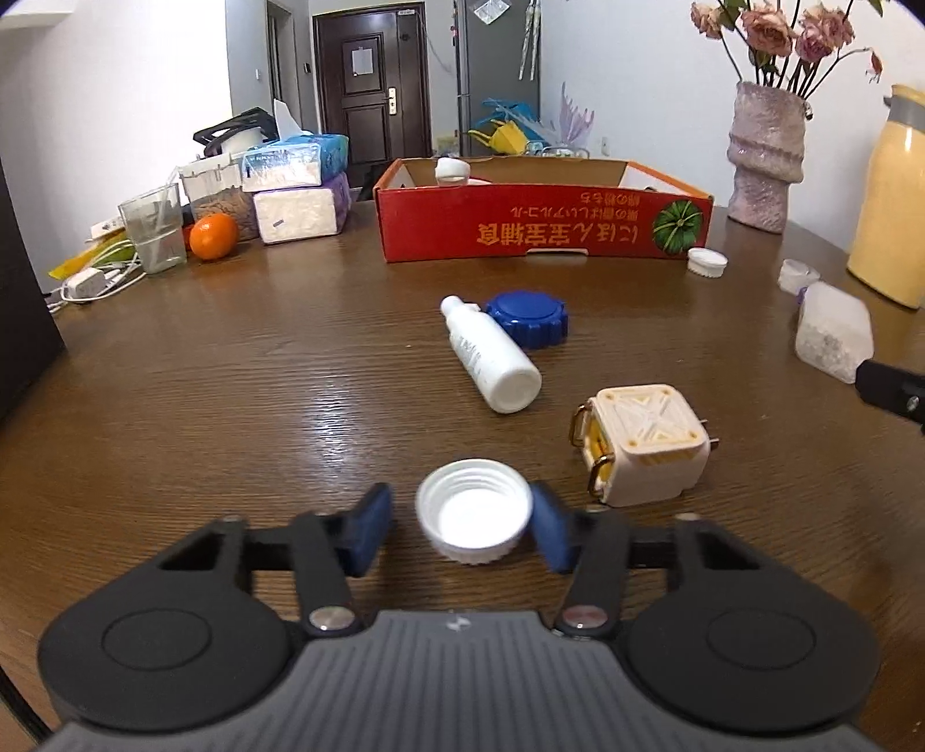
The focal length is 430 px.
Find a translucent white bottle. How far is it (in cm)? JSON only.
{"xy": [506, 377], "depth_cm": 20.0}
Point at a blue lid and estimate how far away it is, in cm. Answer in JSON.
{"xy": [535, 319], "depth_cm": 25.7}
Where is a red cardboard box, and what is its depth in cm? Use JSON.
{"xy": [595, 207], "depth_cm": 35.8}
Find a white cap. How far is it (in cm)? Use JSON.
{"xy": [705, 262], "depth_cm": 35.5}
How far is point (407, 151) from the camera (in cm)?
417.0
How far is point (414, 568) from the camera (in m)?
0.148
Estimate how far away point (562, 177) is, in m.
0.544
